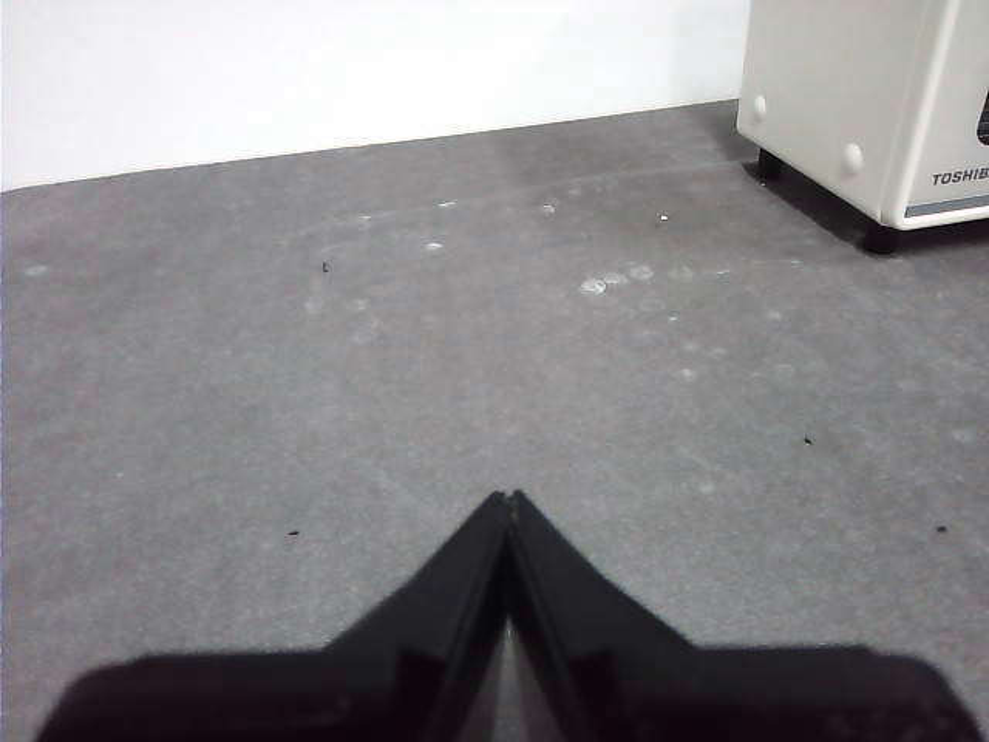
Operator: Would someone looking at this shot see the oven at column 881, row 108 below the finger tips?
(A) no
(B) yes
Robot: (A) no
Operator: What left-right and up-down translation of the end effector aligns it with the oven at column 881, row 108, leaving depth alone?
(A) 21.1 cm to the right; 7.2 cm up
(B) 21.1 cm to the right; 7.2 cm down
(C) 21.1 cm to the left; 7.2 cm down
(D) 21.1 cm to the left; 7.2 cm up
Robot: (A) 21.1 cm to the right; 7.2 cm up
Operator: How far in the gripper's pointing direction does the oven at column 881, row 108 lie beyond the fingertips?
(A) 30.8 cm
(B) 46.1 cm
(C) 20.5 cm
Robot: (A) 30.8 cm
